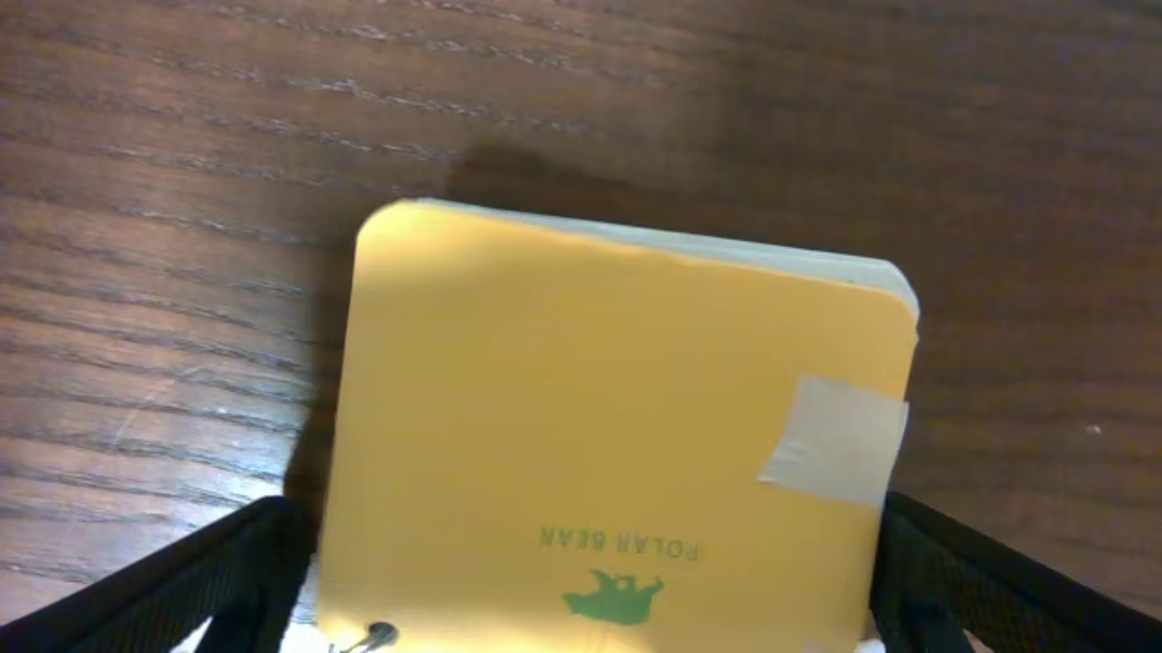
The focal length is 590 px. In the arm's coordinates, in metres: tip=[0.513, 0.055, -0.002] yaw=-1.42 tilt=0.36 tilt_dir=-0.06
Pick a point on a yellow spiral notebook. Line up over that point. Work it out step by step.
Yellow spiral notebook: pixel (623, 409)
Spot straight below the gripper: (574, 540)
Error right in the image ≈ 0.006 m
Error up in the image ≈ 0.024 m
Image right, in the arm's axes = (cos(yaw), sin(yaw)) = (cos(-1.42), sin(-1.42)) = (0.150, -0.989)
Image up, in the arm's axes = (-sin(yaw), cos(yaw)) = (0.989, 0.150)
Move = error right × image right + error up × image up = 0.006 × (0.150, -0.989) + 0.024 × (0.989, 0.150) = (0.025, -0.002) m
Goal = tip + move = (0.513, 0.055) + (0.025, -0.002) = (0.538, 0.053) m
Distance to move = √(0.025² + (-0.002)²) = 0.025 m
Lined up before moving (within 0.02 m)? 0.025 ≥ 0.02, so no
